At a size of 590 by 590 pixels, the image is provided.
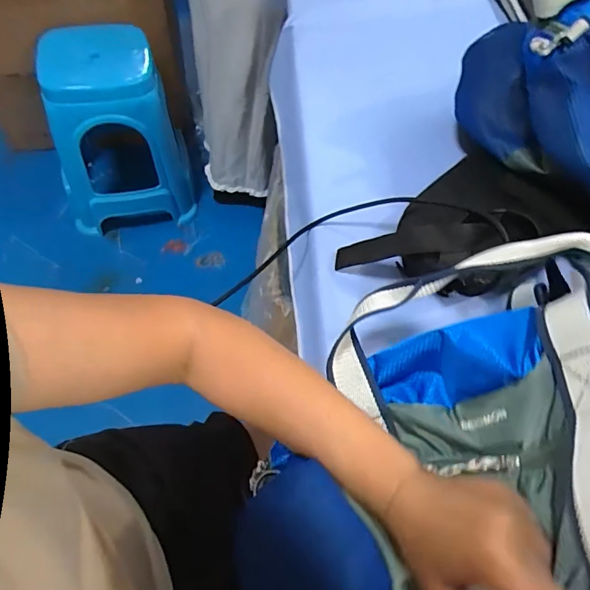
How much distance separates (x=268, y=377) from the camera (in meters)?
0.340

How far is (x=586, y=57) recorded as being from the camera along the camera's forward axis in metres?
0.421

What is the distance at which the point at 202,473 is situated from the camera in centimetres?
52.0

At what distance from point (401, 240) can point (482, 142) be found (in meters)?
0.203

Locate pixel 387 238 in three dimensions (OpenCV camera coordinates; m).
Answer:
(0.092, -0.056, 0.449)

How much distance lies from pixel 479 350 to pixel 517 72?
0.365 meters

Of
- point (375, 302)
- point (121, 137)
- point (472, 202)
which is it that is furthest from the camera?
point (121, 137)

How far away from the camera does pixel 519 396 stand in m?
0.310

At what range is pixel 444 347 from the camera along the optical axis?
13.98 inches

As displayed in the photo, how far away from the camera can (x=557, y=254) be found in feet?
1.146

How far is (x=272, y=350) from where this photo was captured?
356 mm

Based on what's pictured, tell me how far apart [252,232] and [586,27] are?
117.4cm

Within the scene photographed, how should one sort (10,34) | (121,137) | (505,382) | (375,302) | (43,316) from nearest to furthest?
(43,316) < (505,382) < (375,302) < (10,34) < (121,137)

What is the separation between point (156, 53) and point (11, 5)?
396mm

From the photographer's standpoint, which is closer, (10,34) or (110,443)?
(110,443)

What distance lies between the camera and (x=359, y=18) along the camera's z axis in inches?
29.86

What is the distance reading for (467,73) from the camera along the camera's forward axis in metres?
0.572

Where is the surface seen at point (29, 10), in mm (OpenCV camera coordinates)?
(-757, -811, 1289)

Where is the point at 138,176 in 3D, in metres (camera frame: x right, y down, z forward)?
(-0.631, -0.477, 1.831)

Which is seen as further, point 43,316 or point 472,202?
point 472,202

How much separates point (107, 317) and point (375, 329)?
10.07 inches

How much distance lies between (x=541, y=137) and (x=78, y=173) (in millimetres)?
1295
